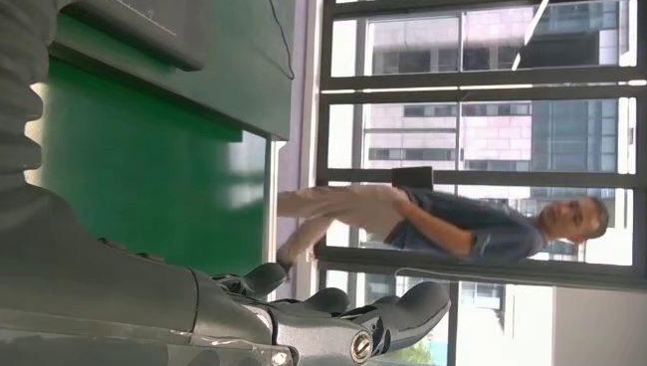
What's the depth of the spot at (506, 327) in this frame in feet? -> Approx. 7.9 feet
Say which is more distant from the camera: the spot at (186, 12) or the spot at (410, 153). -> The spot at (410, 153)
What's the camera's distance to the spot at (414, 102) in feet? -> Approx. 9.2 feet
